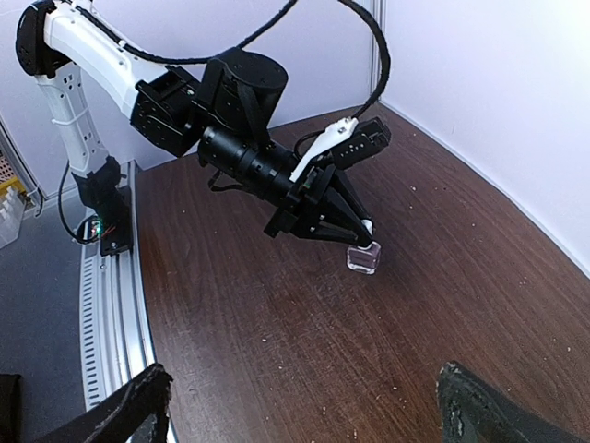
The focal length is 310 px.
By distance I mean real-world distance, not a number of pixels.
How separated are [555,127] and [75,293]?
91.9 centimetres

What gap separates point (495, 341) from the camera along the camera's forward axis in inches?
14.13

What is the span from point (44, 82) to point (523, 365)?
2.553 feet

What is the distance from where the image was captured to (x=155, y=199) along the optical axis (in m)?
0.611

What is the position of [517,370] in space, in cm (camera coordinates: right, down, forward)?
(30.0, 20.7, 32.2)

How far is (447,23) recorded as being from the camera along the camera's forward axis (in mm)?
552

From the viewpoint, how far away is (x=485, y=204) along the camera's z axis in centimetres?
54.6

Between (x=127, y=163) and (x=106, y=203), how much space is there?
0.836 feet

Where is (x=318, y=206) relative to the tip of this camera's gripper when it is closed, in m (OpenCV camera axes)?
(0.017, -0.067, 0.205)

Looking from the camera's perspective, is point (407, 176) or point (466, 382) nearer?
point (466, 382)

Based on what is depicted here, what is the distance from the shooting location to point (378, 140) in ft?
0.834

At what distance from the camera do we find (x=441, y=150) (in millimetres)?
679

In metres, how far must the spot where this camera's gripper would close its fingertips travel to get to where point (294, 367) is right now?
0.305

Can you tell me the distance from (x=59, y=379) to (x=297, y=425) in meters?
0.365

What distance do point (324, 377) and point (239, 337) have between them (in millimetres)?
127

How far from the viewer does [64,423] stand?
291 millimetres

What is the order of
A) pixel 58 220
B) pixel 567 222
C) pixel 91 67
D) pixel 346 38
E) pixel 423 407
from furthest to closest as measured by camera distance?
1. pixel 346 38
2. pixel 58 220
3. pixel 567 222
4. pixel 423 407
5. pixel 91 67

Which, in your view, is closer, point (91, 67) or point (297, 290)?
point (91, 67)

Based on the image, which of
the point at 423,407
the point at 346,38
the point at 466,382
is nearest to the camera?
the point at 466,382

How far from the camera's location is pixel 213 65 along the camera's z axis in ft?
0.774

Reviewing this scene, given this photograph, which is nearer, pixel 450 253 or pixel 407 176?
pixel 450 253

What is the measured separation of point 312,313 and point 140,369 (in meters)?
0.257

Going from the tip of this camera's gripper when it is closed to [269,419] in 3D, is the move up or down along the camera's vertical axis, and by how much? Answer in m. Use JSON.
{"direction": "down", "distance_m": 0.184}

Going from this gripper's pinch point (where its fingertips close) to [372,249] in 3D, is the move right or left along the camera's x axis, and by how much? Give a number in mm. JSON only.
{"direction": "right", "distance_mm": 80}

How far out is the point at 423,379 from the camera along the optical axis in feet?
1.112

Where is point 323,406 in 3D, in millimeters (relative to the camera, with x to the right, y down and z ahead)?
(29, 224, 329)

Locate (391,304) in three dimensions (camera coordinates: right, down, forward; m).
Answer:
(0.131, 0.120, 0.422)
